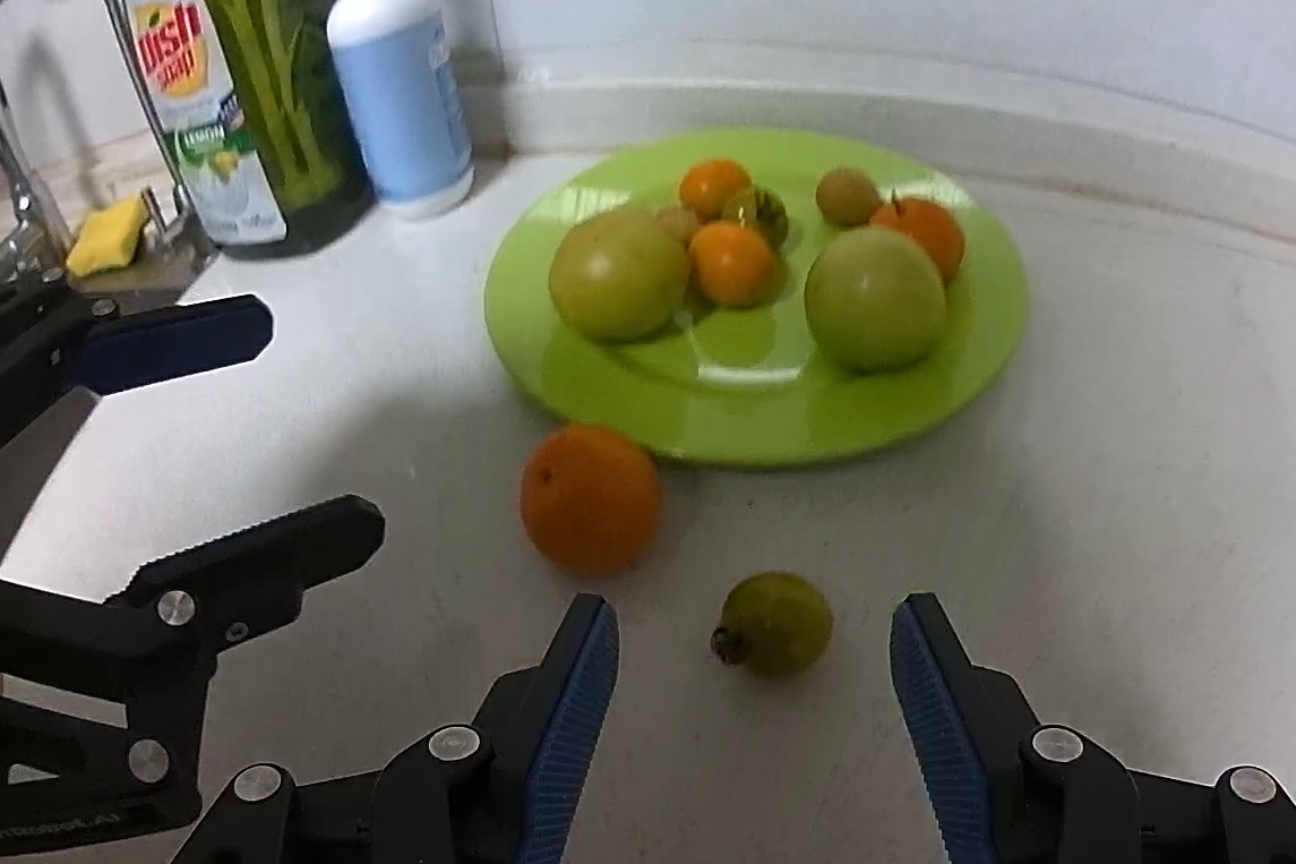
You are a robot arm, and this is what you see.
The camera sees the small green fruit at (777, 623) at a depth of 16.8 cm.
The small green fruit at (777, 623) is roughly 2.9 cm across.
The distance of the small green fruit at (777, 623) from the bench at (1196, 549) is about 15.1 cm.
